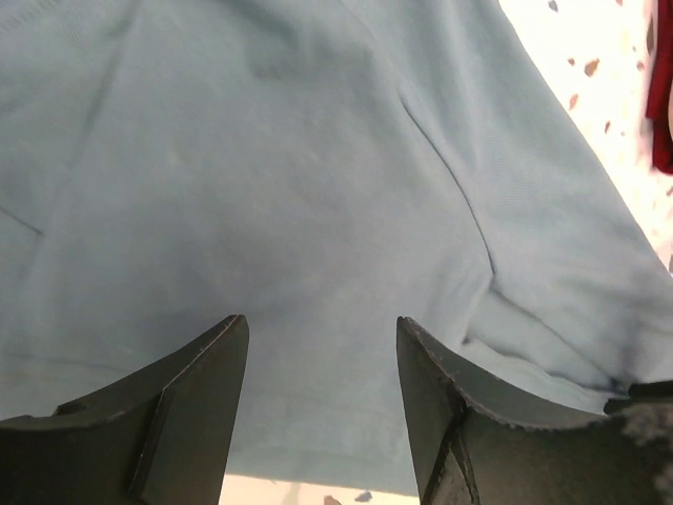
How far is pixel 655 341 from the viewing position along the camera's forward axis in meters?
0.41

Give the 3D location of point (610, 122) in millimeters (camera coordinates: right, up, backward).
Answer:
(200, 100, -303)

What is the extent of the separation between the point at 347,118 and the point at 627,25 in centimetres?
24.7

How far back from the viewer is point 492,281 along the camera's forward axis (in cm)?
26.6

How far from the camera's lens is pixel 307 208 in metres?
0.19

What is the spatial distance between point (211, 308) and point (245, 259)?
25 mm

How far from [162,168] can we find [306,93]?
7.0 centimetres

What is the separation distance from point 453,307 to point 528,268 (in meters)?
0.07

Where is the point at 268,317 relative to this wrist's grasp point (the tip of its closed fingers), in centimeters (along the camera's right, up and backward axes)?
(-2.6, -0.4, -4.1)

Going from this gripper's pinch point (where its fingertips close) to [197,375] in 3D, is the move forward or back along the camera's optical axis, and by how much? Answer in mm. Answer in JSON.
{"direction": "back", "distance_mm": 53}

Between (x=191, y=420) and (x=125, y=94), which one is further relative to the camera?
(x=125, y=94)

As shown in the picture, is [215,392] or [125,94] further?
[125,94]

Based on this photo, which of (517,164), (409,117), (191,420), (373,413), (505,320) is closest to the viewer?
(191,420)

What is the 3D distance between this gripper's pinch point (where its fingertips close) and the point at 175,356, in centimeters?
5.7

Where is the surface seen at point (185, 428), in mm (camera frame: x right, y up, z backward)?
(-34, -37, -88)

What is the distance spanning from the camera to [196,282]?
0.558ft

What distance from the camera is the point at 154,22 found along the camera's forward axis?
0.481ft

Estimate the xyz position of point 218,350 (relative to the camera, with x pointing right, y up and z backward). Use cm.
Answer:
(-3.4, -2.6, -11.2)

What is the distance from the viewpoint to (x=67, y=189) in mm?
142

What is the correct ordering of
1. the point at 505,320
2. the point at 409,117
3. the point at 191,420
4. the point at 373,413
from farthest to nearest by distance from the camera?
the point at 505,320
the point at 373,413
the point at 409,117
the point at 191,420

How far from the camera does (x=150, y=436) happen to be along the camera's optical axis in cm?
7.2

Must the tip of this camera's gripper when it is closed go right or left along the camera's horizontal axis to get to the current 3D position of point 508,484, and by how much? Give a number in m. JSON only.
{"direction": "right", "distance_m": 0.031}

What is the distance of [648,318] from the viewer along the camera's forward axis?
0.39 metres

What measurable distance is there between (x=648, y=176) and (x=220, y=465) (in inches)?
15.56

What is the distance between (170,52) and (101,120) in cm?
3.6

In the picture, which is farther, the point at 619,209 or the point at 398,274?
the point at 619,209

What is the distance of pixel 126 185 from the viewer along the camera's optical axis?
0.15m
